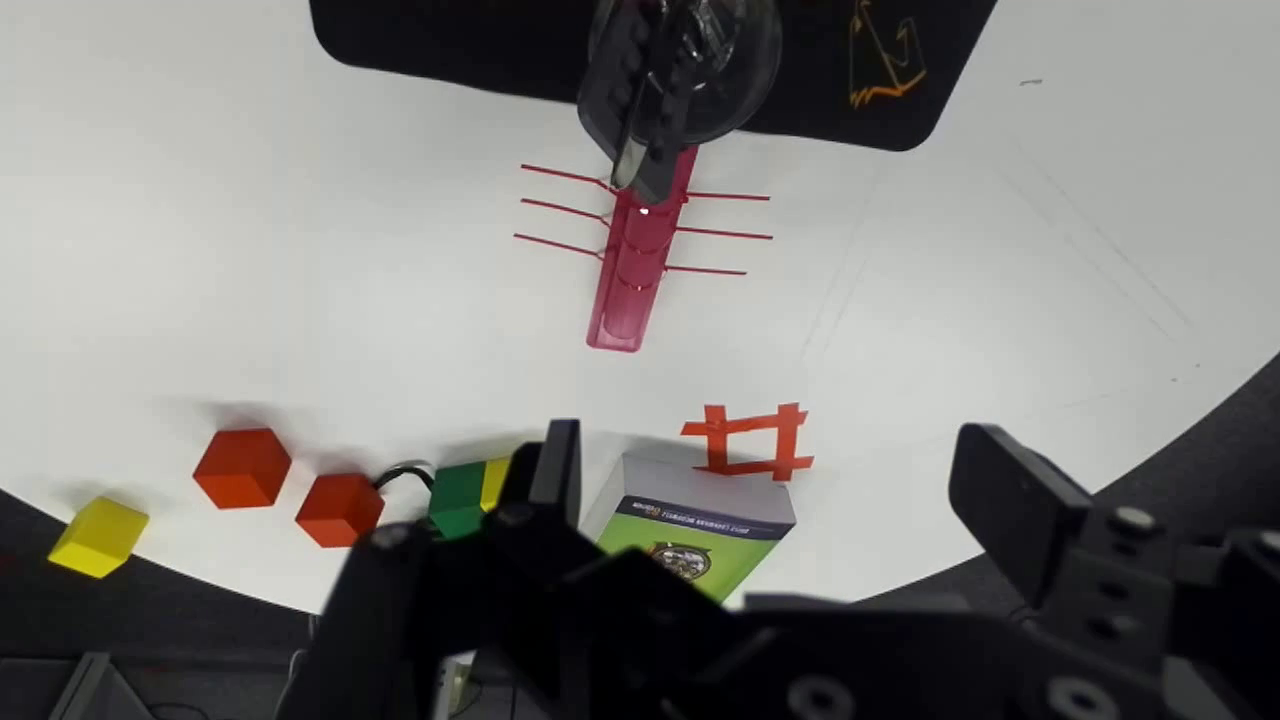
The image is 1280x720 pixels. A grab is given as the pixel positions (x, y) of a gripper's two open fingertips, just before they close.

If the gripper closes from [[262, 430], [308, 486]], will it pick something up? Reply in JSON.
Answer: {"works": false, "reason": "slips"}

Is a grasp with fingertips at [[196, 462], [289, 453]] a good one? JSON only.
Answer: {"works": true}

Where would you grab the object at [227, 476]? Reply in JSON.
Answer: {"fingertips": [[245, 432], [293, 488]]}

